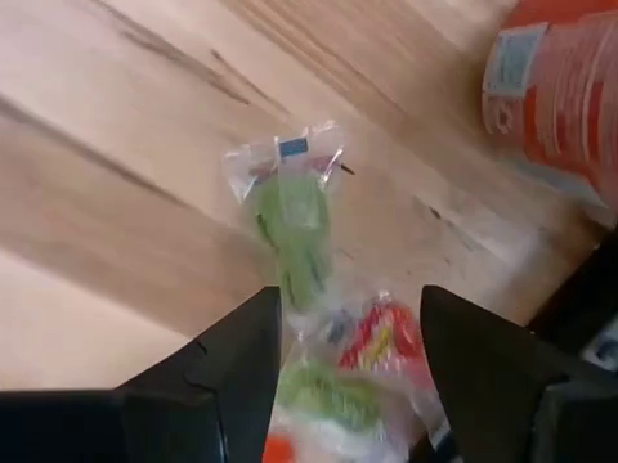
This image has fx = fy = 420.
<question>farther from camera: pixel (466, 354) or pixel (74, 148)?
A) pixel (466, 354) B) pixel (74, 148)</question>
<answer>B) pixel (74, 148)</answer>
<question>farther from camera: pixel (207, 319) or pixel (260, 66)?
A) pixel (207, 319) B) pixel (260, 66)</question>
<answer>A) pixel (207, 319)</answer>
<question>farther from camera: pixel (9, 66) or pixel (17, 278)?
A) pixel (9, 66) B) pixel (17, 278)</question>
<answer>B) pixel (17, 278)</answer>
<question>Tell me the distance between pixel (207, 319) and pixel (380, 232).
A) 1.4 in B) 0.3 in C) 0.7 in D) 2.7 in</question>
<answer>D) 2.7 in</answer>
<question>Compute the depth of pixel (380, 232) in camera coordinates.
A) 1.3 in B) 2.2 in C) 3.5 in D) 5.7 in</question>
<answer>D) 5.7 in</answer>
